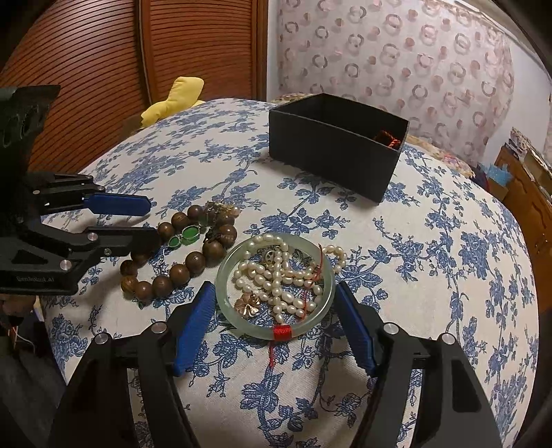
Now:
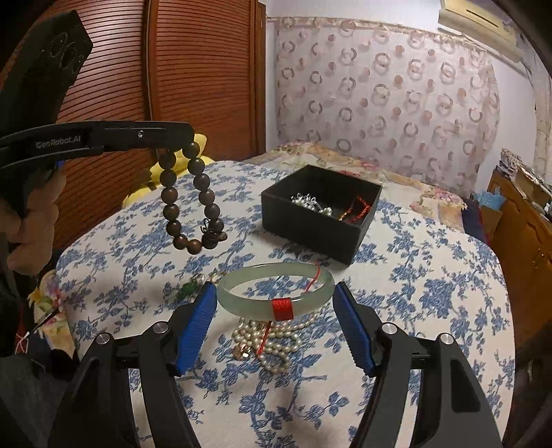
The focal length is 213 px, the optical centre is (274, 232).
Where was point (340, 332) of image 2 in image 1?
[378, 286]
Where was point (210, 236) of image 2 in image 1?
moved
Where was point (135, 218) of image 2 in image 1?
[118, 159]
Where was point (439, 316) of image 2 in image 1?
[479, 276]
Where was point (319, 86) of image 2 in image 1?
[325, 41]
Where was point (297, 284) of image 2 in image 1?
[318, 220]
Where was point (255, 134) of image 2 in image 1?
[256, 84]
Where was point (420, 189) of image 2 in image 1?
[429, 150]
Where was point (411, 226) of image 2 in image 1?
[437, 173]
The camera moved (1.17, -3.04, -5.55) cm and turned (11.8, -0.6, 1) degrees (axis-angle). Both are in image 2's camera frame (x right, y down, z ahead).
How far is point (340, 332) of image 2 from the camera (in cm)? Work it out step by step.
Match in image 1: (378, 286)
Lens distortion: too large to triangulate
Estimated depth: about 17.3 cm
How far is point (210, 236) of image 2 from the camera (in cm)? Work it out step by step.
Match in image 1: it moved, so can't triangulate
Estimated depth: about 17.1 cm
